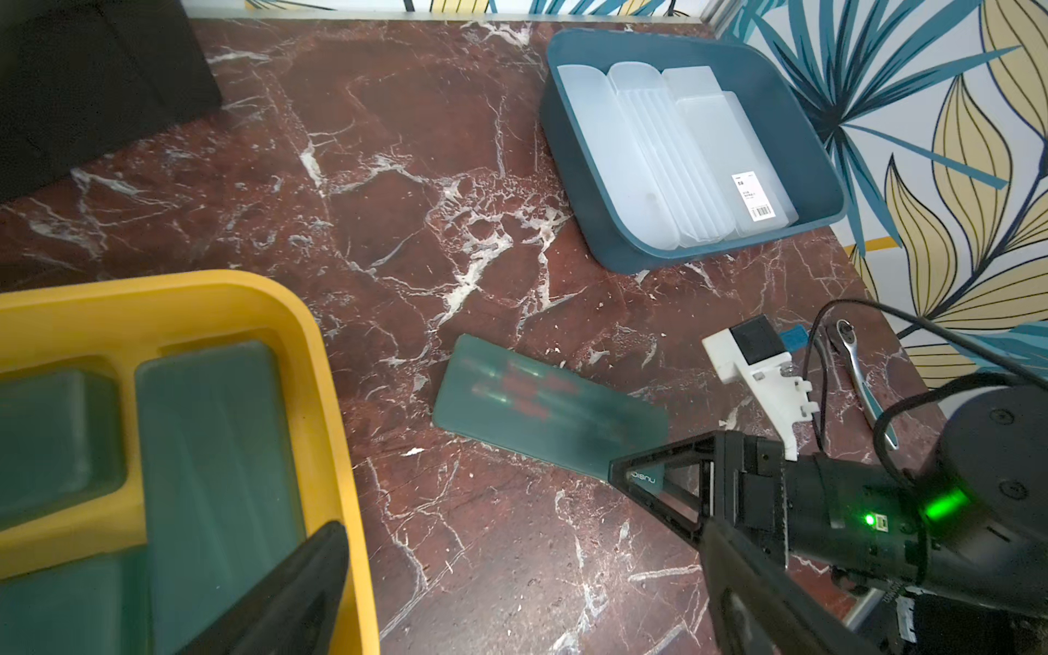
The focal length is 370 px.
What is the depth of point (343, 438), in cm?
20.0
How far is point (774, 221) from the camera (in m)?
0.403
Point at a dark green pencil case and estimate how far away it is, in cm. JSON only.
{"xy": [544, 408], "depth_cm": 30.0}
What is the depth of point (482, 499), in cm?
28.4
